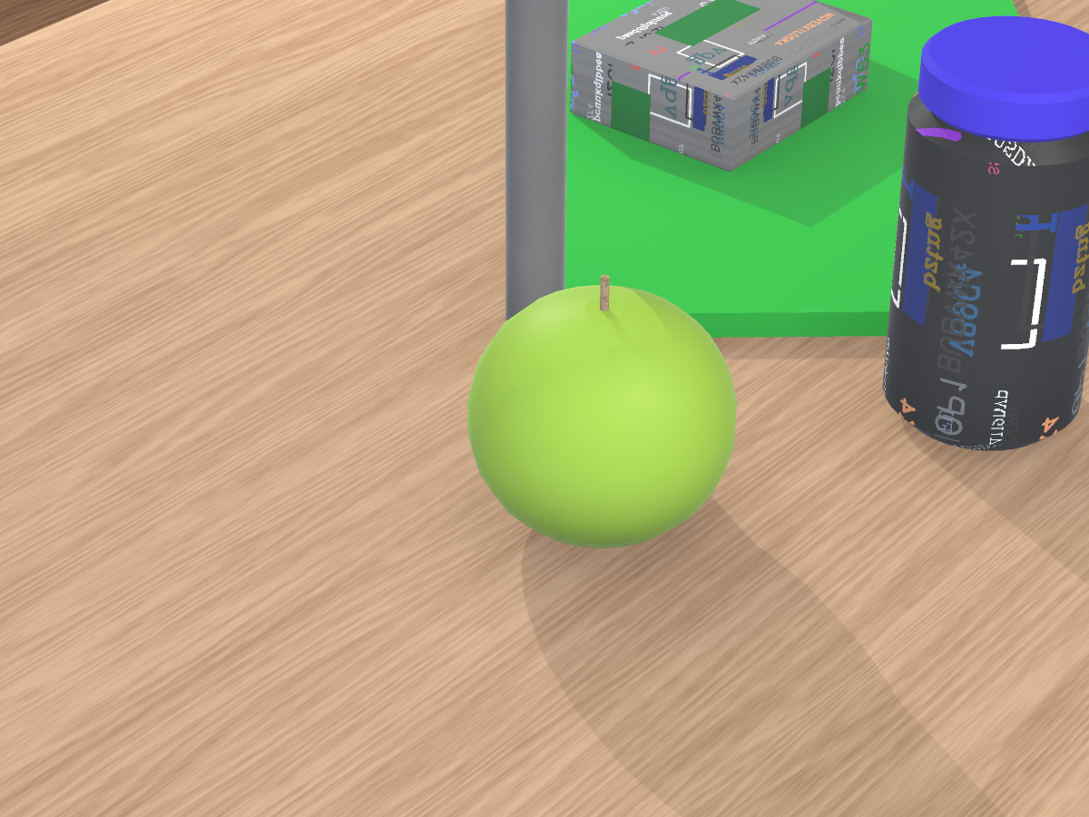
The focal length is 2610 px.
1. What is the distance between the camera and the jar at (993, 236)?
Around 744 millimeters.
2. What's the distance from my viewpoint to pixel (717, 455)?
Around 723 millimeters.
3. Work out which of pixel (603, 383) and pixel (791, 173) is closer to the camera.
Pixel (603, 383).
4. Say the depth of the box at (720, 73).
Around 920 millimeters.
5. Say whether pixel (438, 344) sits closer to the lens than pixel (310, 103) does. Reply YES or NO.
YES.
